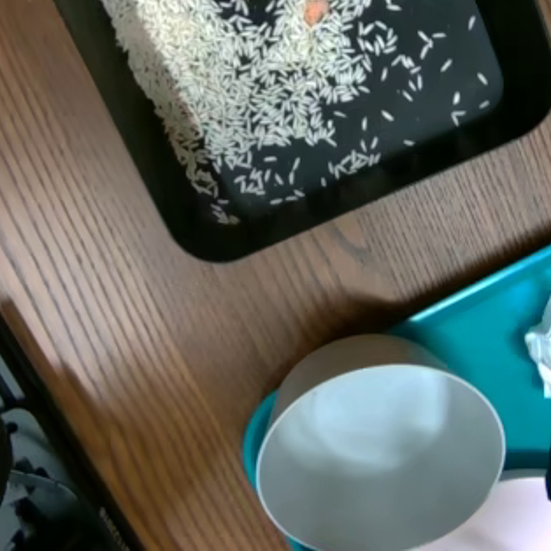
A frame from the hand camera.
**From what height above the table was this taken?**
299 millimeters

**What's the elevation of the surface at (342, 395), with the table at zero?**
18 millimeters

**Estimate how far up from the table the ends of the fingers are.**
214 millimeters

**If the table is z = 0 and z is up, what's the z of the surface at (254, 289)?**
0 millimeters

